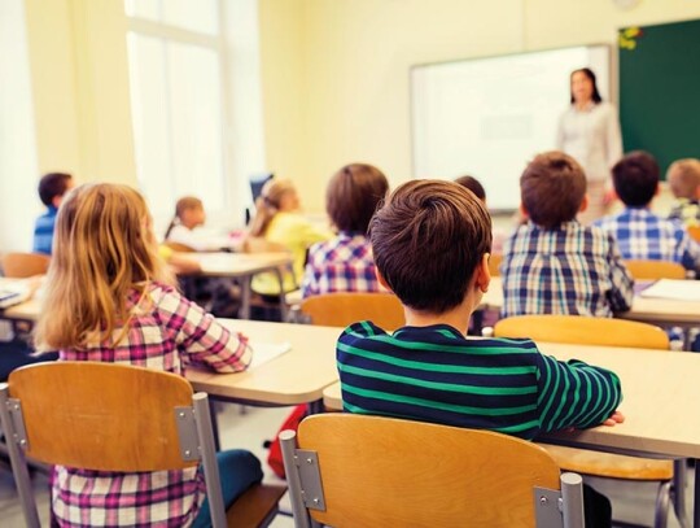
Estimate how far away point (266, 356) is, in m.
1.935
